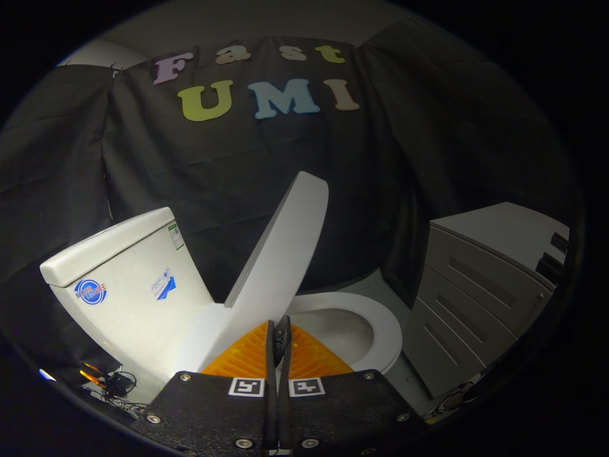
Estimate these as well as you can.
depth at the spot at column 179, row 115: 31 in
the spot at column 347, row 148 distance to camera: 39 in
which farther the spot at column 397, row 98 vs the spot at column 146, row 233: the spot at column 397, row 98
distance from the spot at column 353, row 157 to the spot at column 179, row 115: 38 in
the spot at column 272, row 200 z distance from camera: 37 in
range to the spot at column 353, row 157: 40 in
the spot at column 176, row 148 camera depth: 32 in
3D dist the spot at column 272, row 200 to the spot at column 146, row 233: 27 in
